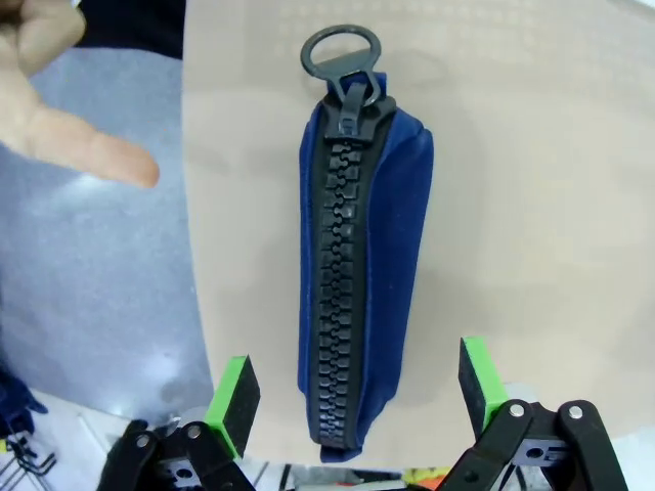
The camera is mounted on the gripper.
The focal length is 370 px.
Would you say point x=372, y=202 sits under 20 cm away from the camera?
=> yes
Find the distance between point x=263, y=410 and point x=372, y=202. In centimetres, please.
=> roughly 22.1 cm
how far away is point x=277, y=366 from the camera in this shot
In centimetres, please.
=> Roughly 28.2 cm.
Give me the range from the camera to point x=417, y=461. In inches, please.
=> I'd say 11.7 in.
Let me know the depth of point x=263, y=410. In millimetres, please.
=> Somewhere near 296 mm.
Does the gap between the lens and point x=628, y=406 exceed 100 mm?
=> yes
